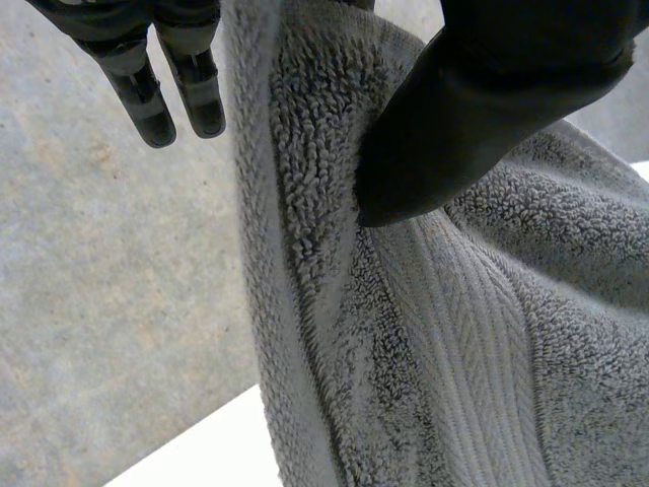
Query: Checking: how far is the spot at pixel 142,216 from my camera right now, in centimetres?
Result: 57.4
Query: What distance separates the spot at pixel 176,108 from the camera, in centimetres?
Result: 59.5
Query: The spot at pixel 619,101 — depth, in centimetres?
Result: 102.8
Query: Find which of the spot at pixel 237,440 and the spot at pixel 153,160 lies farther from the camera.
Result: spot at pixel 153,160
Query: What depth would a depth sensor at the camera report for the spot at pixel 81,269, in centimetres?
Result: 54.1
